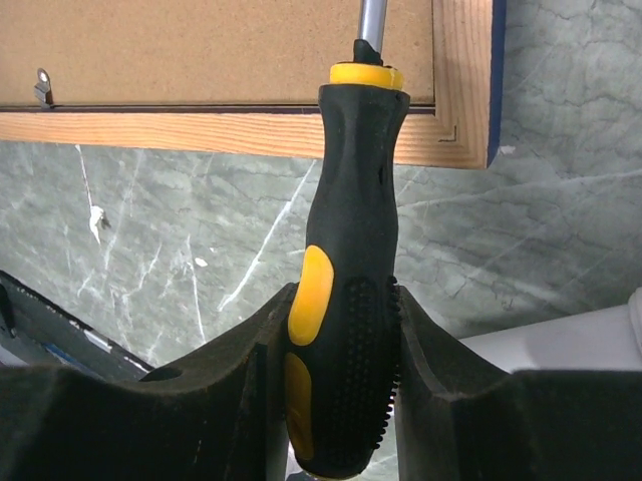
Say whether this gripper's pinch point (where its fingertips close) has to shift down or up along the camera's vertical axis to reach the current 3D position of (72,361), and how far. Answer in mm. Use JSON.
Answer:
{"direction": "down", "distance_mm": 92}

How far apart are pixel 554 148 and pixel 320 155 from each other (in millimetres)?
74

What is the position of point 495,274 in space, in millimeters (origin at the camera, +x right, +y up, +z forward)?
(64, -12, 154)

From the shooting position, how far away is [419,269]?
6.72 inches

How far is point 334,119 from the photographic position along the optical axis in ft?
0.350

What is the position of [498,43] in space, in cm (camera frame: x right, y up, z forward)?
(4.6, 5.1, 10.8)

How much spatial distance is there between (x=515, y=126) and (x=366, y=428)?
96 millimetres

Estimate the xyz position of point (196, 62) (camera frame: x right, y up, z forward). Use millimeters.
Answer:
(-46, 66, 166)

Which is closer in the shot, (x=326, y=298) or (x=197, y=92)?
(x=326, y=298)

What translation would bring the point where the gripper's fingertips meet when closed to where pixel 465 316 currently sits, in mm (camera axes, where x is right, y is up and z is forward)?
(49, -12, 21)

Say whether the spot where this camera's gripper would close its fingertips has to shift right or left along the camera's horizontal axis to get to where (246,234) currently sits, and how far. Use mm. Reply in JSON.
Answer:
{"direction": "left", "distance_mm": 44}

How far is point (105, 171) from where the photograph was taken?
24.8cm

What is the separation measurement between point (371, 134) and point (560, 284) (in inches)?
3.52

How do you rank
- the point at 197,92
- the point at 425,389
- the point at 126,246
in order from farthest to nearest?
1. the point at 126,246
2. the point at 197,92
3. the point at 425,389

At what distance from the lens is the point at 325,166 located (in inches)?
4.32

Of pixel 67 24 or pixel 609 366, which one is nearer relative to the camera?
pixel 609 366

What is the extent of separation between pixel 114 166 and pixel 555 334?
0.225 m

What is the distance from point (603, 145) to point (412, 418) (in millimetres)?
94

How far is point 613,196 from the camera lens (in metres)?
0.121

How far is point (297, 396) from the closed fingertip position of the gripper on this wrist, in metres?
0.046

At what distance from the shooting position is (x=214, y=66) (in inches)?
6.41

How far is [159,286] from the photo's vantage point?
279 millimetres

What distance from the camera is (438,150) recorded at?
0.402 ft

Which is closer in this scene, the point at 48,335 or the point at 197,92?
the point at 197,92

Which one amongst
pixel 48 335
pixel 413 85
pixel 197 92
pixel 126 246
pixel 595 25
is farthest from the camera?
pixel 48 335

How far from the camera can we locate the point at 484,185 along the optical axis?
141mm

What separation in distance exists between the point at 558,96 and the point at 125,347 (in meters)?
0.343
